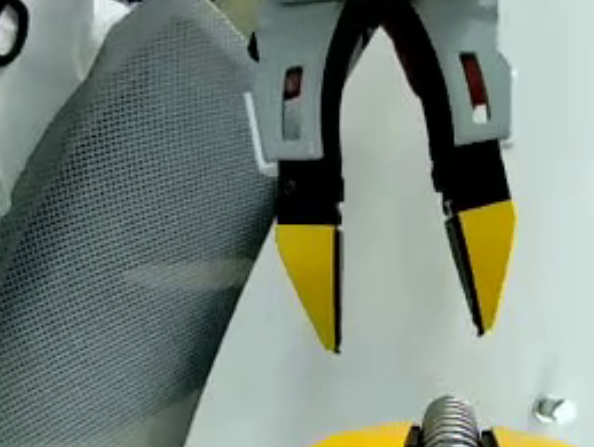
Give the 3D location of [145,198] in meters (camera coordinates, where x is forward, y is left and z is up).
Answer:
(0.308, 0.100, 0.015)

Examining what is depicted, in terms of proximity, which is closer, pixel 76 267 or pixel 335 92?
pixel 335 92

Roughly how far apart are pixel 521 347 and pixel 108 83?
0.293 meters

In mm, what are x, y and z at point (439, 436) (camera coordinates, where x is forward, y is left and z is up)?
(103, -31, -51)

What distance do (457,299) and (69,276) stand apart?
243 millimetres

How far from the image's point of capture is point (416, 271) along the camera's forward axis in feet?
0.966

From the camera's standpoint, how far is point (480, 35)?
150 millimetres

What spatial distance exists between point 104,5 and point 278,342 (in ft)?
0.792

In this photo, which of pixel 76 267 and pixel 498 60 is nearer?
pixel 498 60

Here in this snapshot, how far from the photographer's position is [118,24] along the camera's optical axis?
0.271 m

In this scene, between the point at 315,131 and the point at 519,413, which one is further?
the point at 519,413

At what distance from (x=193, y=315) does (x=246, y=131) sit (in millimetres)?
134

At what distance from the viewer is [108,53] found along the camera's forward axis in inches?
10.65

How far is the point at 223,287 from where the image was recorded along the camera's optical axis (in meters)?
0.355

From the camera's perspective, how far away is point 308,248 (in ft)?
0.542

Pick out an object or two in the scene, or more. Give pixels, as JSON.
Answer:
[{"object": "mesh chair", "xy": [76, 344]}]

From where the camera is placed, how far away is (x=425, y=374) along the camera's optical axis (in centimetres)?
27.1

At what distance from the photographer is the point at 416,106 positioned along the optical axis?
0.336 metres
